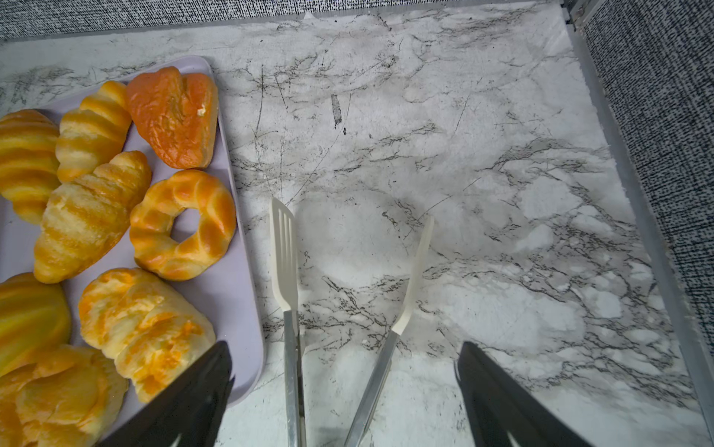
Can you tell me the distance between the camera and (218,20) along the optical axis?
0.387 metres

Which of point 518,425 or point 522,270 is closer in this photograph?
point 518,425

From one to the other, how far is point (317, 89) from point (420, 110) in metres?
0.127

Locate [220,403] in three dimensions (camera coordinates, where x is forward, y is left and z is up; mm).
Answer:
(84, 42, -60)

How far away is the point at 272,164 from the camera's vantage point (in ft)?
0.930

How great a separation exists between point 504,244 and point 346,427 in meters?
0.206

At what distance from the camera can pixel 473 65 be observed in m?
0.304

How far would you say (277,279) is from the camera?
0.637 ft

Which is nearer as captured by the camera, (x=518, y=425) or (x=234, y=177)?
(x=518, y=425)

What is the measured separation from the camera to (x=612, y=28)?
0.322m

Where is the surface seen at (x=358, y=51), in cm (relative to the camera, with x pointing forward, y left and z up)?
(32.4, -1.6, 19.8)

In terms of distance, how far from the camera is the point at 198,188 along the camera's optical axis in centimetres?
24.9

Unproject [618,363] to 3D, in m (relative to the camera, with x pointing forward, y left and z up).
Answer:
(0.203, -0.222, -0.113)

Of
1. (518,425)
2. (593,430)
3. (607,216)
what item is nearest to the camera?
(518,425)

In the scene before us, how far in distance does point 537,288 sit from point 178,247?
1.088 feet

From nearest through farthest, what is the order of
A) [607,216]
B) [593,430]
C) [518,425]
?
[518,425], [593,430], [607,216]

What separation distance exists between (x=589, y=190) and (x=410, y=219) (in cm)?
17.9

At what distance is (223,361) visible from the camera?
3.33 inches

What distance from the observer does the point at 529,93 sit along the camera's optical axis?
285 millimetres

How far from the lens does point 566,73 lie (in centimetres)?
29.0

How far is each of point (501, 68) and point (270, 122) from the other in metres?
0.284

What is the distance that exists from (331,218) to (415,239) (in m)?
0.087
